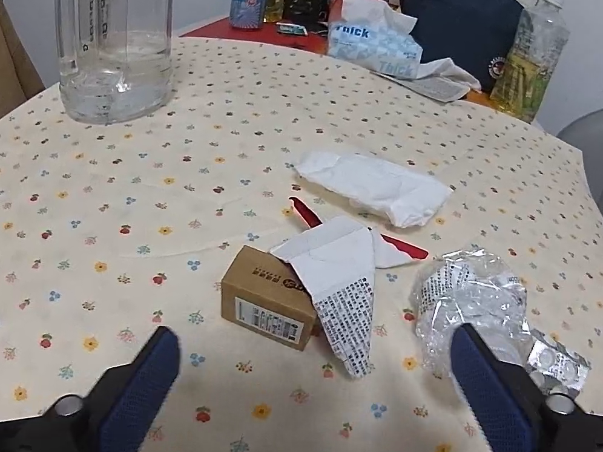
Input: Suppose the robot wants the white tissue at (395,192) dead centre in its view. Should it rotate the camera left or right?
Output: Right.
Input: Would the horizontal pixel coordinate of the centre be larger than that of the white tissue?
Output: No.
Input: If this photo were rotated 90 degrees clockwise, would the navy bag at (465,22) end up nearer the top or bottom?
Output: Bottom.
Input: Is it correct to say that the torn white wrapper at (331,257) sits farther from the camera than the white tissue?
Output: No.
